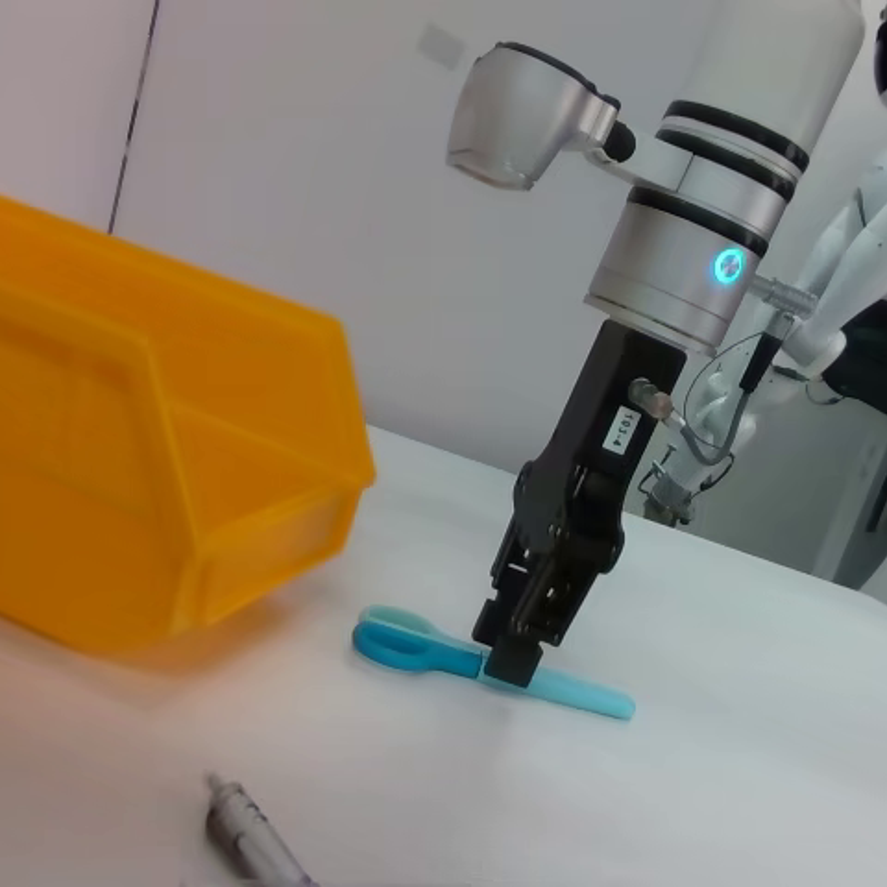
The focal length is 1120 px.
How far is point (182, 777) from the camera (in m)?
0.346
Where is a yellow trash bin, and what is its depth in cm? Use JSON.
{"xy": [80, 501], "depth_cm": 37.4}
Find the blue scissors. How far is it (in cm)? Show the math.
Pixel: (413, 643)
Opposite edges: (354, 625), (631, 718)
Size in the image = sqrt((631 - 354)**2 + (718 - 625)**2) = 292 px
Actual size ~ 12.1 cm
Distance from the camera = focal length * actual size / size in the image = 1120 * 12.1 / 292 = 46.4 cm
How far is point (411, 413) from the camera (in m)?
0.821
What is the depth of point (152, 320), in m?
0.493
